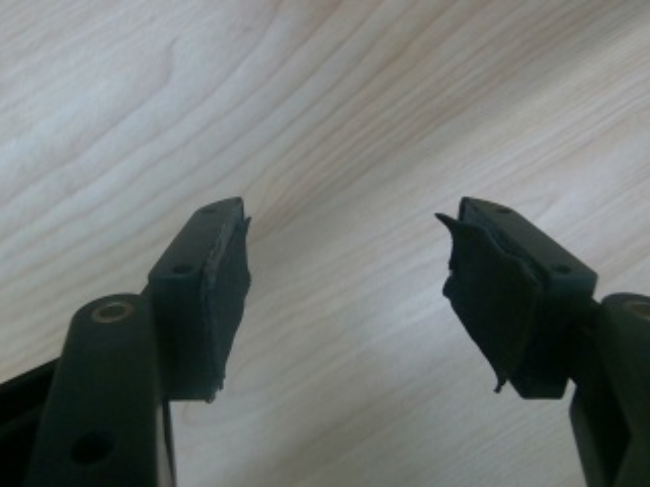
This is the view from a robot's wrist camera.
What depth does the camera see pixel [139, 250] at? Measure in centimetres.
17.4cm
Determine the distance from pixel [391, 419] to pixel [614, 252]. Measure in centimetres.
11.6cm
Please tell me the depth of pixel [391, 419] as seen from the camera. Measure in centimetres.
18.0cm
